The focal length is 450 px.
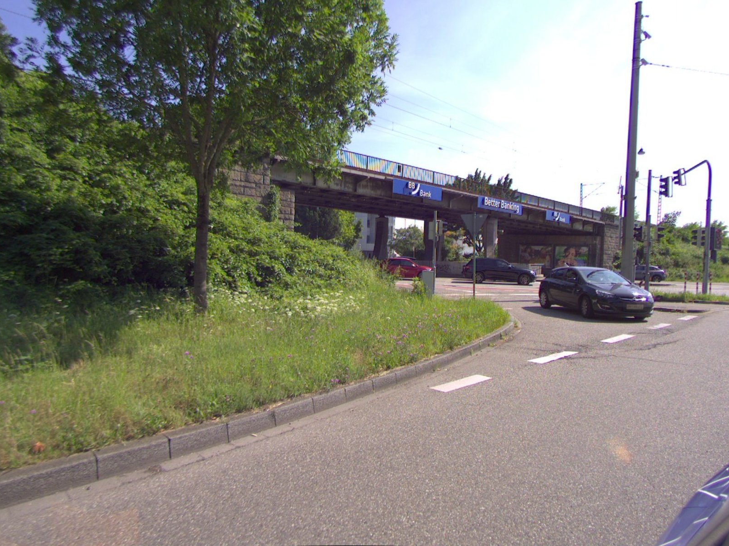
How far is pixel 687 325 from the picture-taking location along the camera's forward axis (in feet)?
39.2

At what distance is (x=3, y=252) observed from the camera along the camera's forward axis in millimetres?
8092

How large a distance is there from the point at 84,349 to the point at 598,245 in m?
56.1

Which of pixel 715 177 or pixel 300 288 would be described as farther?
pixel 715 177

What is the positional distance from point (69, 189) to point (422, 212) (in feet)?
101

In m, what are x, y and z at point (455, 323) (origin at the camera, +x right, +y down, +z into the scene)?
(1.65, 0.89, 8.29)

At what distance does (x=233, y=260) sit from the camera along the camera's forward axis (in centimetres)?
1074

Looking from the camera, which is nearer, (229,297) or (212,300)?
(212,300)

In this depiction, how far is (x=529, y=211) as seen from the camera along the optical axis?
40.6 metres

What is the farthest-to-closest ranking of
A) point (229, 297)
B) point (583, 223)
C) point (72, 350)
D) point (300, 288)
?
point (583, 223) → point (300, 288) → point (229, 297) → point (72, 350)

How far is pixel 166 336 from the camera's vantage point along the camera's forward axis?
6829 mm

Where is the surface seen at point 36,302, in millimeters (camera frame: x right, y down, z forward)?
(-5424, 467, 7300)

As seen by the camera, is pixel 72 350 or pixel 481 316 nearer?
pixel 72 350

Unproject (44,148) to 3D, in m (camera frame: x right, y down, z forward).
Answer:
(-8.79, -3.29, 12.10)

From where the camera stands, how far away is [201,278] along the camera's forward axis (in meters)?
7.81

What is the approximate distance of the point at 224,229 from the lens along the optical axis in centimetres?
1240

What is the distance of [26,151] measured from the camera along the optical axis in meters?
10.6

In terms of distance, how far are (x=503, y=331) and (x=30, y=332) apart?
8.29 meters

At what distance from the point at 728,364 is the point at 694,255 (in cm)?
5892

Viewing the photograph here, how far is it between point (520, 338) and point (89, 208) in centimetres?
1004

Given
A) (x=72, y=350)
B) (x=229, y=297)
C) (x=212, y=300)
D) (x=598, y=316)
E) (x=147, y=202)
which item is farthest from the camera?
(x=598, y=316)

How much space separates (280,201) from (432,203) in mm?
13483

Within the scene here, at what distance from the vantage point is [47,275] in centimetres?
826
